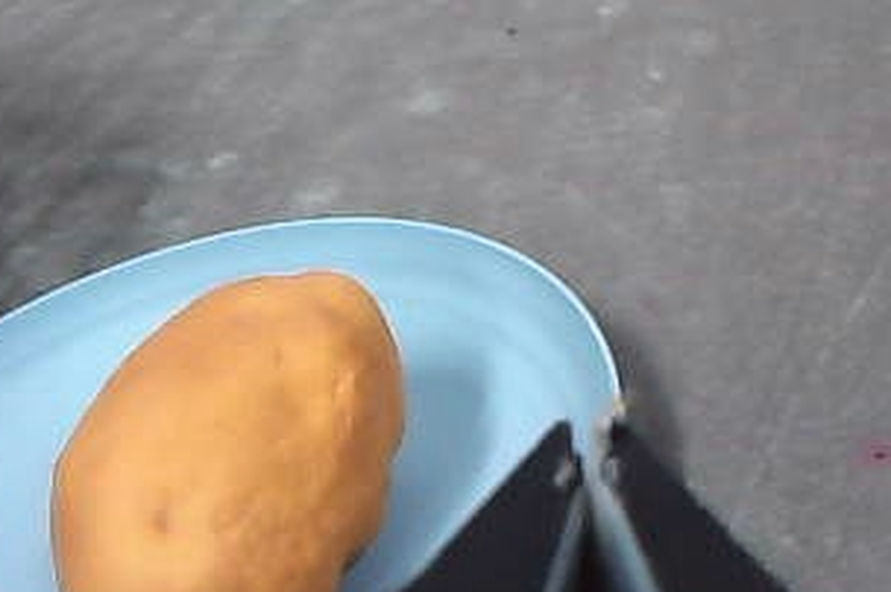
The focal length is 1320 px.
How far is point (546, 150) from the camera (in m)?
0.434
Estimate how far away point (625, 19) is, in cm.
50.8
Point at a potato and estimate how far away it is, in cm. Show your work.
Pixel: (224, 470)
Edge pixels: (104, 388), (361, 547)
Apparent size = sqrt((361 - 104)^2 + (547 - 388)^2) = 302 px
True size: about 6.2 cm
Distance = focal length * true size / apparent size = 1320 * 6.2 / 302 = 27.1 cm
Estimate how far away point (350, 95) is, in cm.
49.7
